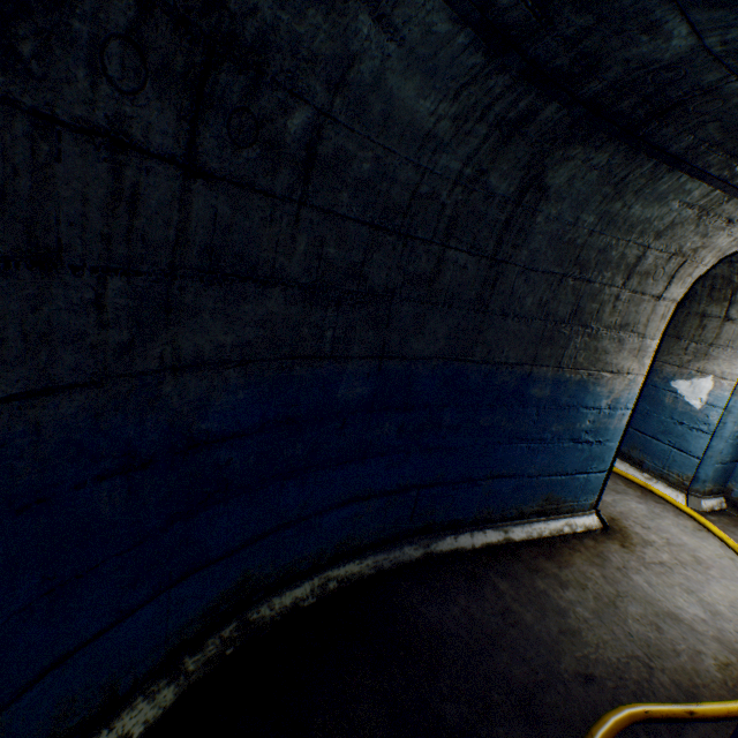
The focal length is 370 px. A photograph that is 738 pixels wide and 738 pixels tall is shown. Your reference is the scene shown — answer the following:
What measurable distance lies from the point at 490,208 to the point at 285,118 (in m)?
1.29

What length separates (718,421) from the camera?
4.28m

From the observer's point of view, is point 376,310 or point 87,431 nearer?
point 87,431

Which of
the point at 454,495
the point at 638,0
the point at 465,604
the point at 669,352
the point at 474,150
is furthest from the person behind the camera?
the point at 669,352

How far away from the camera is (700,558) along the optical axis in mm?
3541

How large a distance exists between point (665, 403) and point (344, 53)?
5.50 m

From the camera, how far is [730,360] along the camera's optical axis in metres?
4.22

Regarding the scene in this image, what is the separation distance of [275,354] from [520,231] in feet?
5.57

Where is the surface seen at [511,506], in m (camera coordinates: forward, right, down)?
(3.21, 1.24, 1.20)

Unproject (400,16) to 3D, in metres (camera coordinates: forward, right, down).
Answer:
(1.22, 0.10, -1.17)

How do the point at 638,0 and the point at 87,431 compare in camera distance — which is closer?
the point at 87,431

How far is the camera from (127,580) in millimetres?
1399

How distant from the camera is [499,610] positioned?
8.31ft

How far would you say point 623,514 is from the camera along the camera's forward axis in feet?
13.3

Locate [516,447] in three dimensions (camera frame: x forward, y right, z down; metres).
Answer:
(3.00, 1.20, 0.64)

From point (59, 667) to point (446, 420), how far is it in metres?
2.19

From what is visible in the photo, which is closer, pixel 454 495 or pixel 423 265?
pixel 423 265

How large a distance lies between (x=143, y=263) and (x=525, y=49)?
1.62 meters

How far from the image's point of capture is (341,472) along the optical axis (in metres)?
2.24

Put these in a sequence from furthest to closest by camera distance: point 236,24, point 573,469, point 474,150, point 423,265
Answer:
point 573,469 → point 423,265 → point 474,150 → point 236,24

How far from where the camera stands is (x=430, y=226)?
78.5 inches

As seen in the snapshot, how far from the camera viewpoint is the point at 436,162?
5.88 feet

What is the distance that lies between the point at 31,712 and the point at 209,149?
1.91m
